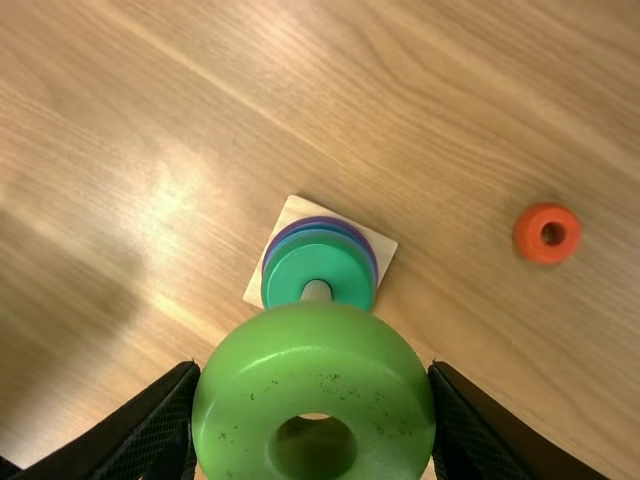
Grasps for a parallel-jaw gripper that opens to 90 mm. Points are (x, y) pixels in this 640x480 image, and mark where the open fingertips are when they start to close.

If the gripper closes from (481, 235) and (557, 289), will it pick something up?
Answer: No

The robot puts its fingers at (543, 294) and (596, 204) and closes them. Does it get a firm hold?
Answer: No

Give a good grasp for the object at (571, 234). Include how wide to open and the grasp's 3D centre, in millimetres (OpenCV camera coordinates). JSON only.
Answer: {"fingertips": [[534, 275], [547, 188]], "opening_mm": 65, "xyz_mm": [167, -7, 283]}

